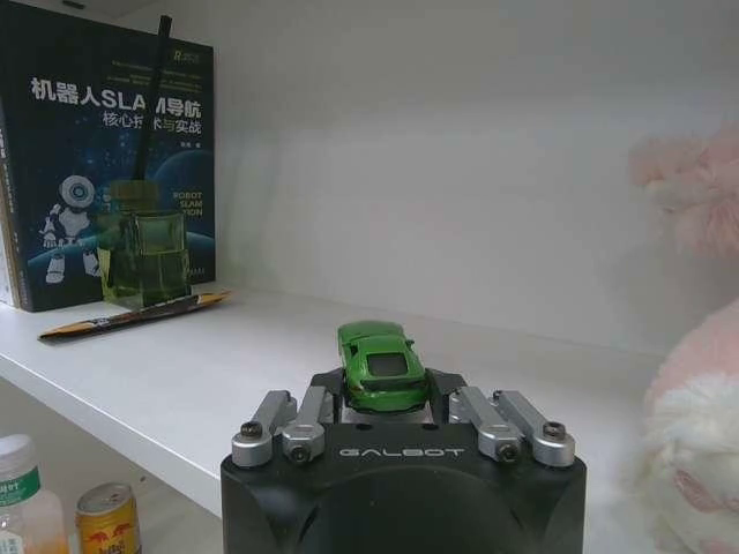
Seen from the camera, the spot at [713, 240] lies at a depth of 6.9 inches.
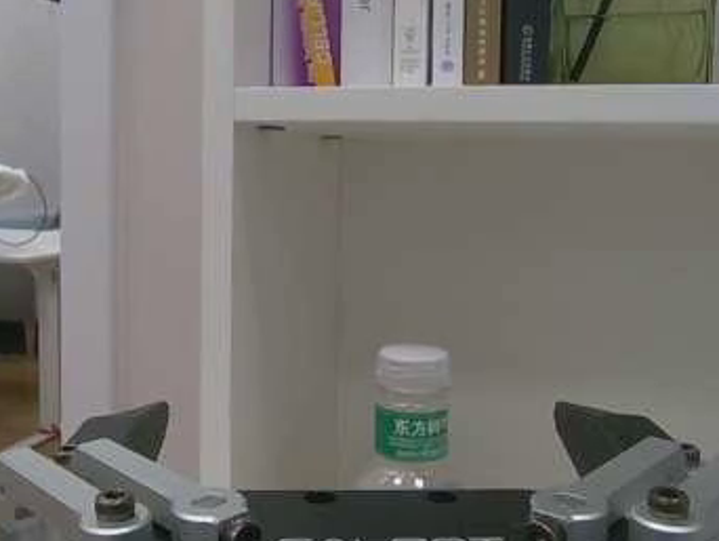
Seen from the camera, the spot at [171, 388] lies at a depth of 28.4 inches.
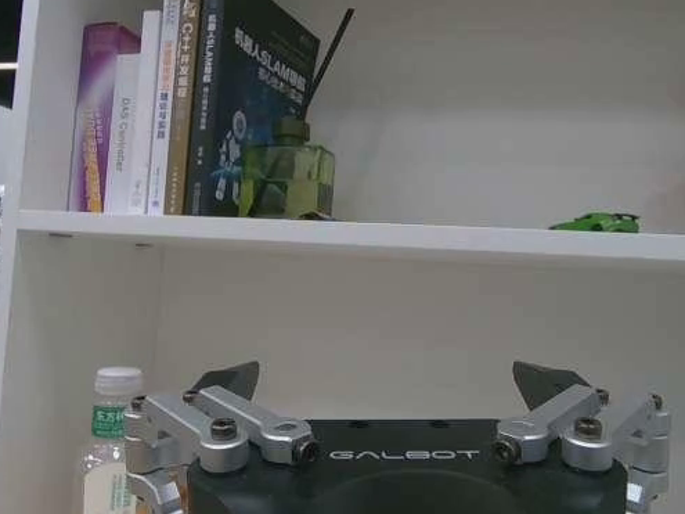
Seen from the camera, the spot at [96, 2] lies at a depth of 22.5 inches.
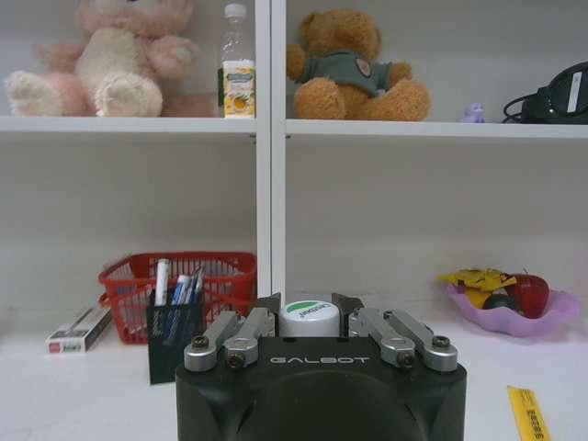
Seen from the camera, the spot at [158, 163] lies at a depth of 26.8 inches.
